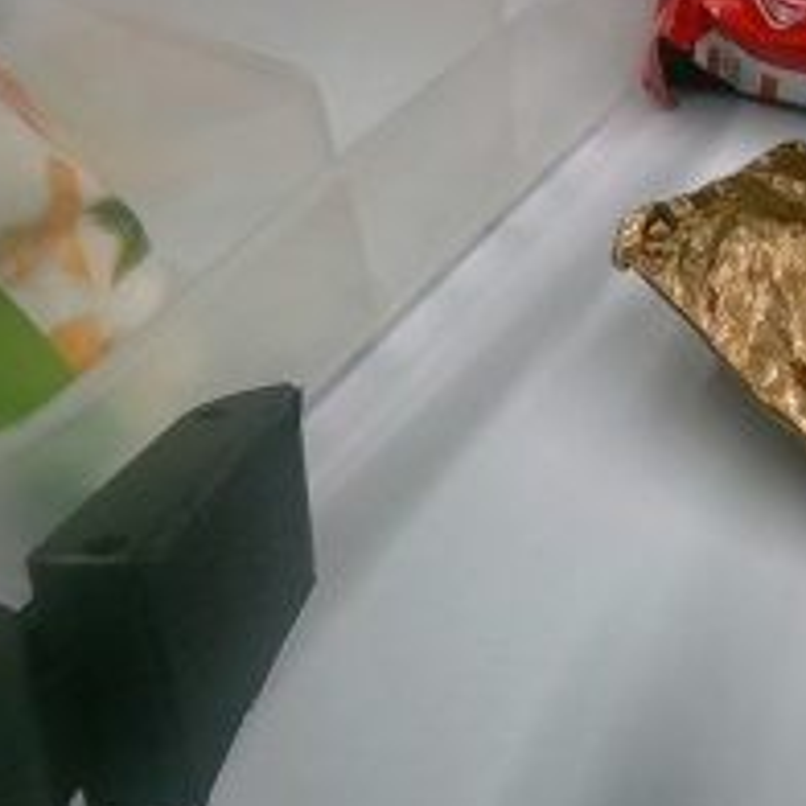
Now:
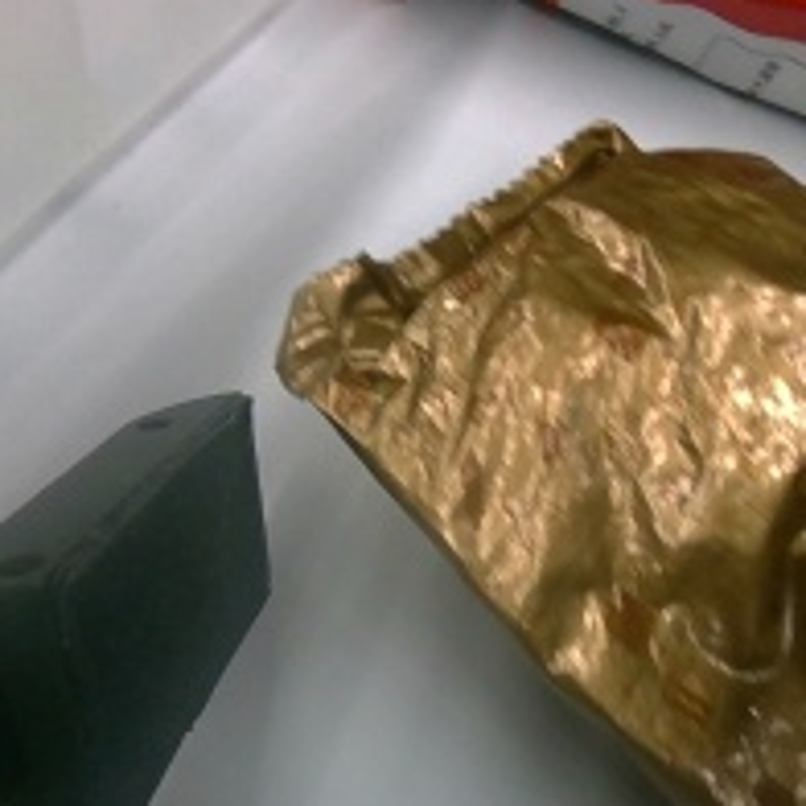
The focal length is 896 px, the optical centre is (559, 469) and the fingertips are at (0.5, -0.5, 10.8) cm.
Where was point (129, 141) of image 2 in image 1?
[522, 197]
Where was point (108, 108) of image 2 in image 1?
[518, 176]
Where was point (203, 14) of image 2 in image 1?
[563, 124]
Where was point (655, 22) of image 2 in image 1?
out of view
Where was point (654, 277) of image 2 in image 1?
out of view
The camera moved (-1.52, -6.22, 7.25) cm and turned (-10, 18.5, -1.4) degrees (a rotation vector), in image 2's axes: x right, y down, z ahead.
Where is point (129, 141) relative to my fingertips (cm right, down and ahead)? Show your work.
Same point in image 1: (522, 197)
Lens distortion: small
Without the rotation = (522, 197) rotated by (10, -18.5, 1.4) degrees = (212, -19)
Parallax in y = -19 - 141 = -160 px
Pixels from centre = -19 - 469 = -488 px
Depth = (focal length * move down - pixels from centre * move ahead) / parallax = (896 * (-6.22) - (-488) * 7.25) / (-160) = (-5573.12 - (-3538)) / (-160) = -2035.12 / (-160) = 12.7 cm
Right of the camera = (x - centre x) * depth / focal length = (129 - 559) * 12.7 / 896 = -6.1 cm
Down from the camera = (y - centre y) * depth / focal length = (141 - 469) * 12.7 / 896 = -4.6 cm
Offset = (right, down, depth) - fingertips = (-6.1, -4.6, 12.7) - (0.5, -0.5, 10.8) = (-6.6, -4.1, 1.9) cm
Between the fingers? no
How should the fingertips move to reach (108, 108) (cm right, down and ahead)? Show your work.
Same point in image 1: (518, 176)
Lens distortion: small
Without the rotation = (518, 176) rotated by (10, -18.5, 1.4) degrees = (207, -46)
Parallax in y = -46 - 108 = -154 px
Pixels from centre = -46 - 469 = -515 px
Depth = (focal length * move down - pixels from centre * move ahead) / parallax = (896 * (-6.22) - (-515) * 7.25) / (-154) = (-5573.12 - (-3733.75)) / (-154) = -1839.37 / (-154) = 11.9 cm
Right of the camera = (x - centre x) * depth / focal length = (108 - 559) * 11.9 / 896 = -6.0 cm
Down from the camera = (y - centre y) * depth / focal length = (108 - 469) * 11.9 / 896 = -4.8 cm
Offset = (right, down, depth) - fingertips = (-6.0, -4.8, 11.9) - (0.5, -0.5, 10.8) = (-6.5, -4.3, 1.1) cm
Between the fingers? no
